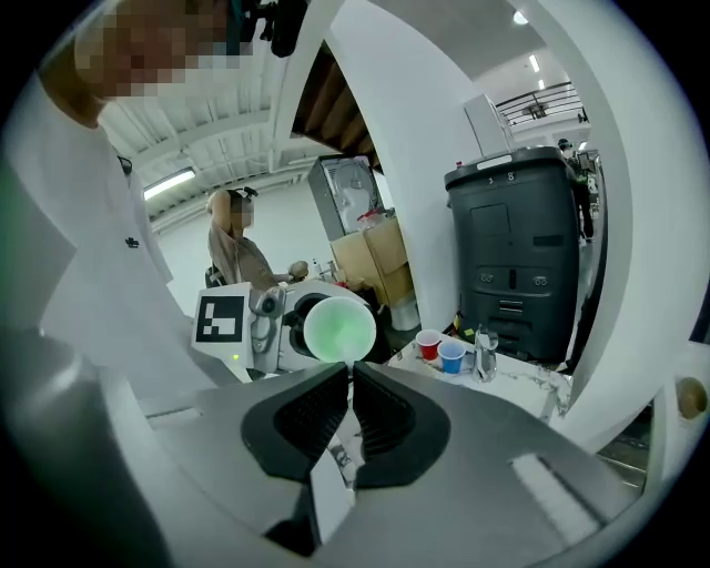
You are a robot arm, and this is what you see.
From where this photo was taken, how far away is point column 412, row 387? 7.1 cm
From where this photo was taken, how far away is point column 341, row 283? 108.7 cm
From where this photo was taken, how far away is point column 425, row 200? 78.5 cm
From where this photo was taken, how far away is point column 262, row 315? 16.8 cm
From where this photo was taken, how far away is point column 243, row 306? 15.8 cm
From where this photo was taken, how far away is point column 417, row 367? 43.7 cm
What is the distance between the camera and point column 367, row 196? 152.2 cm
